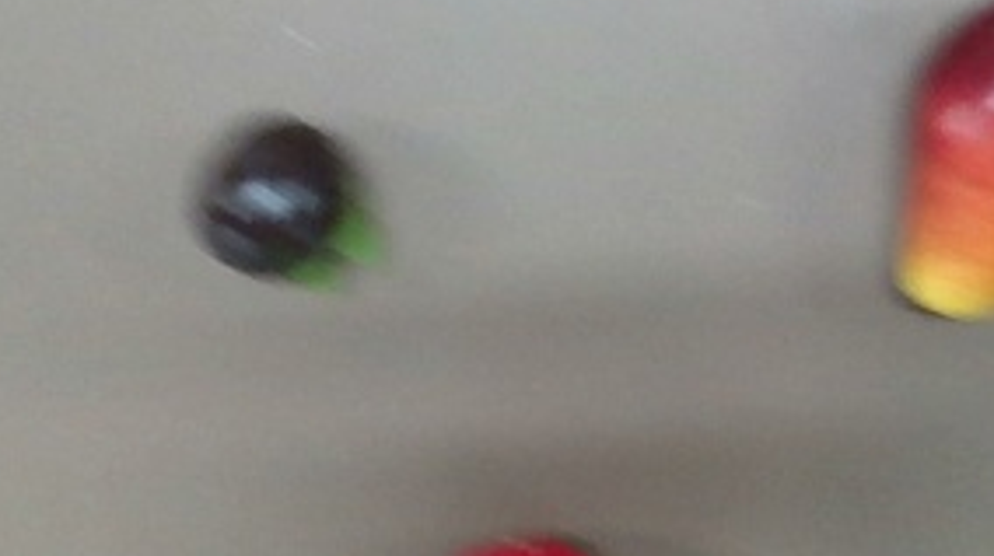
Which way should a virtual pan shift the view, right or left, so that the dark purple fruit at (278, 190) drifts toward the centre? Return JSON.
=> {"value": "left"}
Does the right half of the photo contain less or more of the dark purple fruit at (278, 190) than the left half? Return JSON.
=> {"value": "less"}
